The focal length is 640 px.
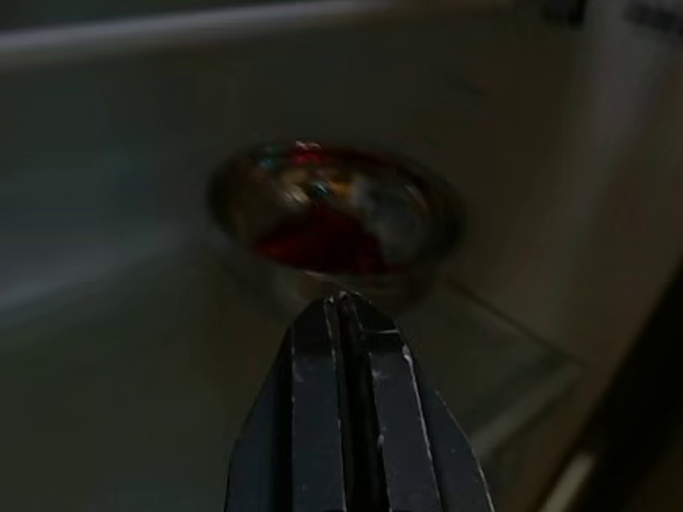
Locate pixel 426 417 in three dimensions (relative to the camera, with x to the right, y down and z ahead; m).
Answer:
(0.010, 0.020, 0.079)

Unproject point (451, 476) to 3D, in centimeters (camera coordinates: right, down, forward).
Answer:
(1.3, 2.5, 7.4)

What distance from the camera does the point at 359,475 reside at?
72 mm

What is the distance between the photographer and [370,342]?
8.8 cm

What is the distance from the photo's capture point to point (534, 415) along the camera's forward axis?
431 millimetres

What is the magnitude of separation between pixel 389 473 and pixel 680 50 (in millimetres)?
347

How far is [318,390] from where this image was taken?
0.262 ft

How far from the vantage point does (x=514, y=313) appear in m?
0.46

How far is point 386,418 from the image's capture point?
0.08m

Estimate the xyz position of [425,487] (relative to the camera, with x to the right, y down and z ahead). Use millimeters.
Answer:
(9, 26, 71)

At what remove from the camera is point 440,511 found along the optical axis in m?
0.07

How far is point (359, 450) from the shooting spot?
7.4 cm

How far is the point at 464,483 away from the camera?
0.241 ft
